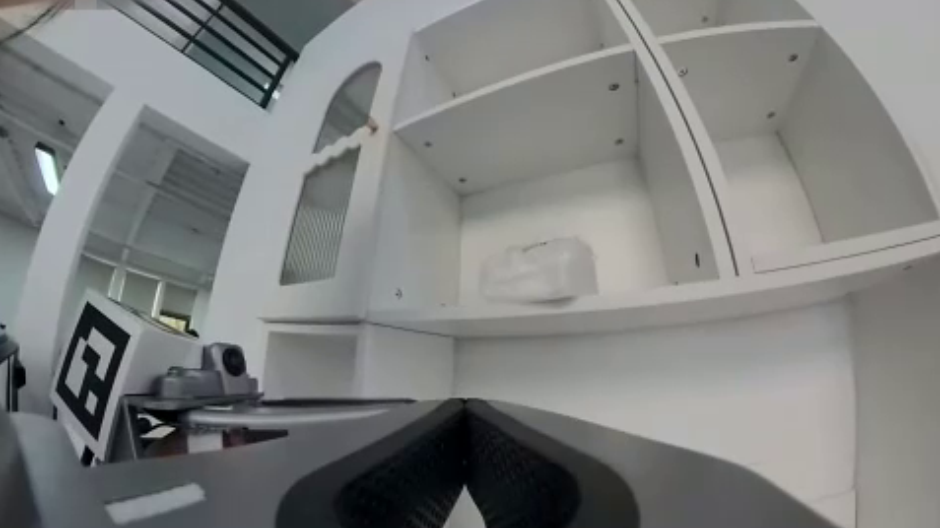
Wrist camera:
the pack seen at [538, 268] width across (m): 0.054
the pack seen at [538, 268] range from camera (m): 0.271
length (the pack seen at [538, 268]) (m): 0.115
